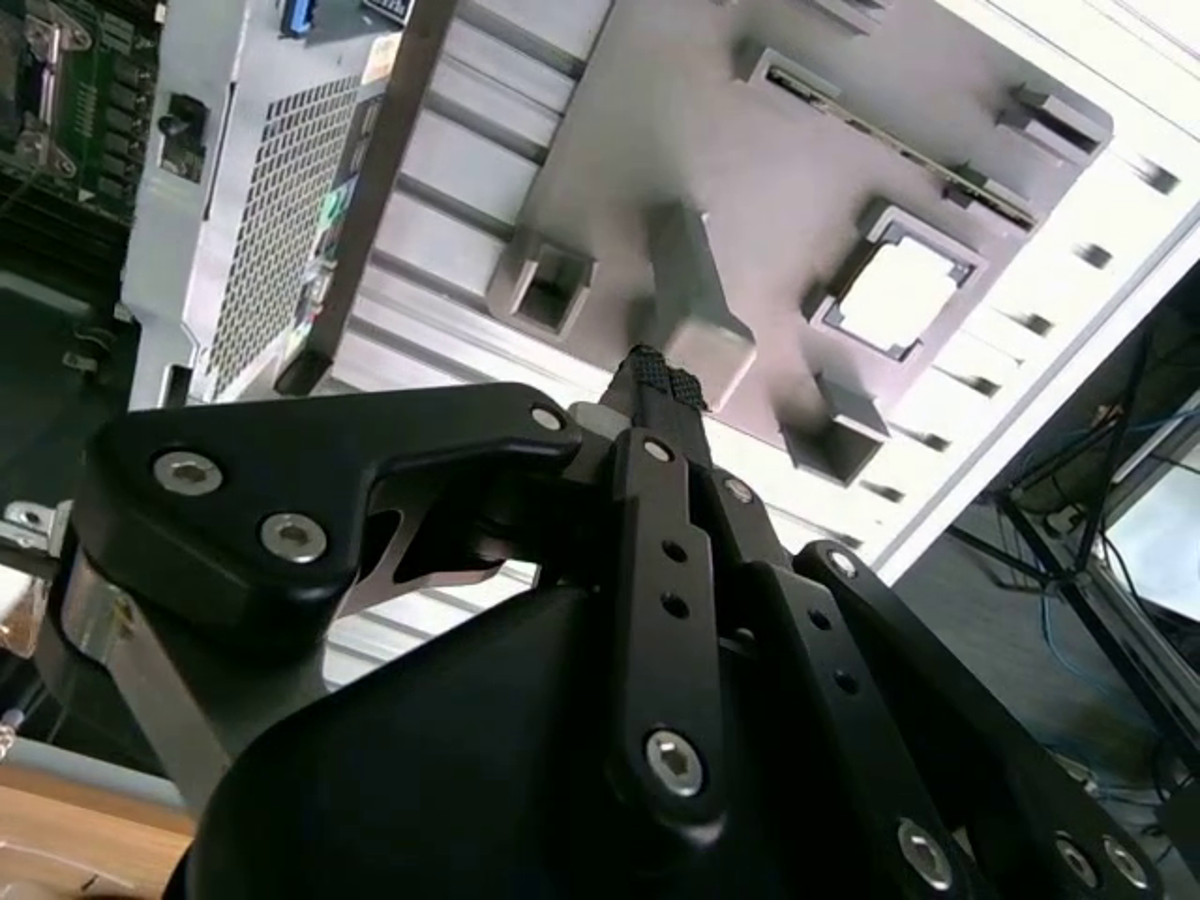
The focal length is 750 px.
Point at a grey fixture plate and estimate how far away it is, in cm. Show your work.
Position in the image: (664, 126)
Edge pixels: (574, 98), (992, 284)
Apparent size = sqrt((992 - 574)**2 + (284 - 98)**2) = 458 px
Physical size ~ 21.6 cm
Distance = focal length * physical size / apparent size = 750 * 21.6 / 458 = 35.4 cm
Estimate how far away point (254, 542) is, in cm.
6.9
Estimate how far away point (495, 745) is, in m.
0.065
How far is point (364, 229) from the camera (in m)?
0.341
